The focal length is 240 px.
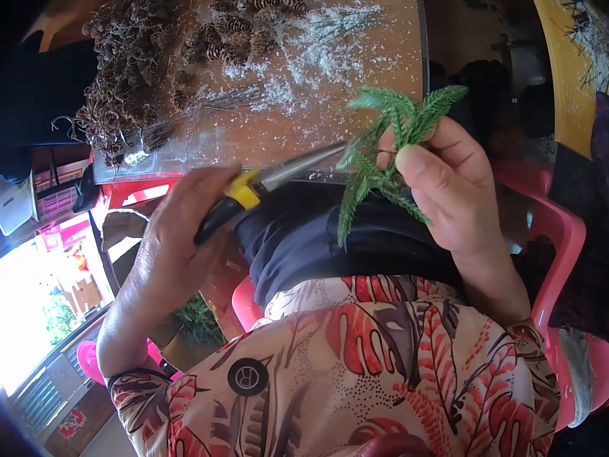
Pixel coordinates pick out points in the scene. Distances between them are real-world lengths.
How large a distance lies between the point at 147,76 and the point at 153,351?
937 mm

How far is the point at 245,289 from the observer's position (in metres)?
0.43

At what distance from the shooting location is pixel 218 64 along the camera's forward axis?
0.821 feet

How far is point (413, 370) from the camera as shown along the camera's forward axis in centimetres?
15.6

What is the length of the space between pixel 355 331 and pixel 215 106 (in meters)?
0.32

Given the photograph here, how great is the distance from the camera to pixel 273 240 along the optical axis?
1.311 ft

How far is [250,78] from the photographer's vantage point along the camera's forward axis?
9.62 inches

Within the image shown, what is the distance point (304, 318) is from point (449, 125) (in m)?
0.20

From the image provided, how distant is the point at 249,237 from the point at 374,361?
325 mm

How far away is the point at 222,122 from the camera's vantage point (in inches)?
10.88

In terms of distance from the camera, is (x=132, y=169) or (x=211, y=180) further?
(x=132, y=169)

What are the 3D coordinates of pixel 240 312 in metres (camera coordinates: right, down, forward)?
(-0.126, 0.163, 0.426)

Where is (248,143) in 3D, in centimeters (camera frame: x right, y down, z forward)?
(-7.1, -10.6, 27.6)

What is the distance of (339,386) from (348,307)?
75 millimetres

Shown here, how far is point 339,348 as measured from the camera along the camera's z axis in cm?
18.9

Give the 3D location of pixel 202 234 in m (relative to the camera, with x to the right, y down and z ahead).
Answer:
(-0.076, 0.004, 0.163)

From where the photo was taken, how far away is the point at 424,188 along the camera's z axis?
0.12 metres

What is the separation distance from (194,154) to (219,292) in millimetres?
309

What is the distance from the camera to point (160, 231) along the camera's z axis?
0.463ft
